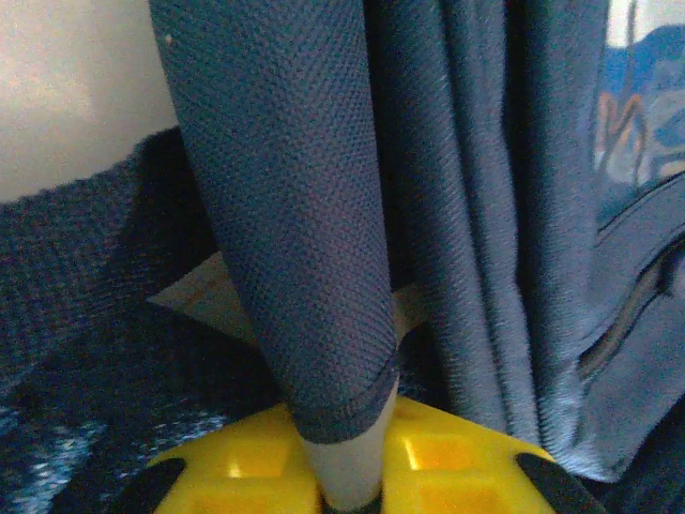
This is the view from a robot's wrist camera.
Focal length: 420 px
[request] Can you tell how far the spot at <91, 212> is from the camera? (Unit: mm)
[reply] From where the picture was taken, the spot at <91, 212> is about 72mm away.
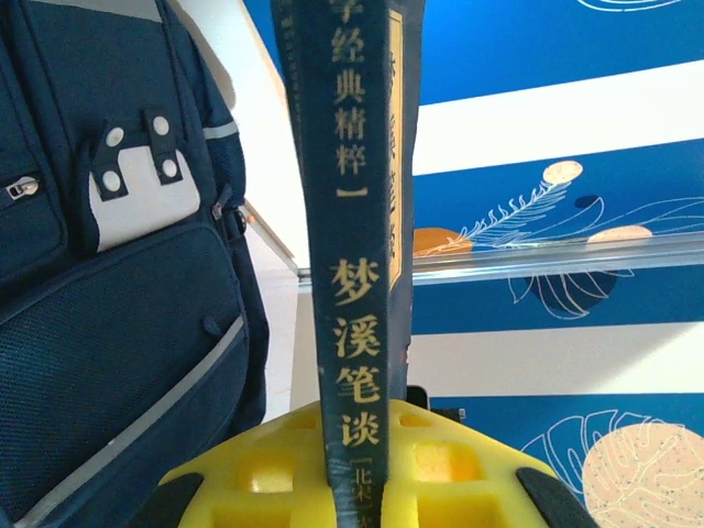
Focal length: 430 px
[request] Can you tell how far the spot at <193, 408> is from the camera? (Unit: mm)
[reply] From where the picture was taken, the spot at <193, 408> is about 329mm away.
